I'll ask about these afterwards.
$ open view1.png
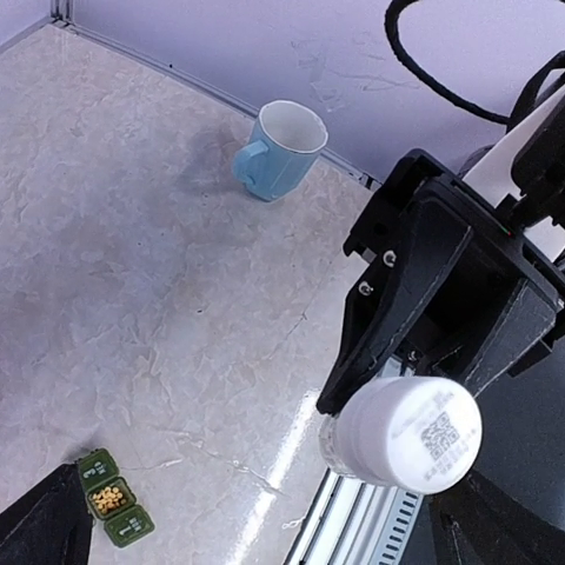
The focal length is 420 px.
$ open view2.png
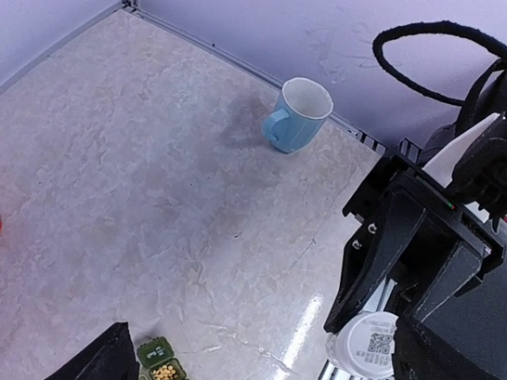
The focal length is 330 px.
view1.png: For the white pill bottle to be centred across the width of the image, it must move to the left.
